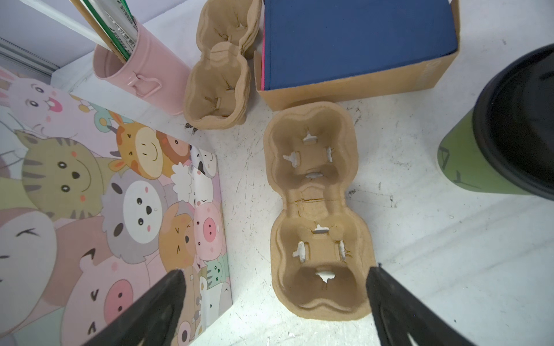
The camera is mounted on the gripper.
Operator: So how far away from us is the spot at pixel (x=161, y=310) in this picture, in cm? Leave out the unit.
Robot: 7.8
Operator: So how far away from us is the spot at pixel (x=333, y=58) in this picture, in cm? Leave out the unit.
Robot: 23.6
Operator: So how far away from us is the spot at pixel (x=166, y=49) in this picture, in cm? Leave out the unit.
Robot: 30.1
Operator: So how far away from us is the spot at pixel (x=321, y=252) in this picture, in cm? Leave out the unit.
Robot: 23.9
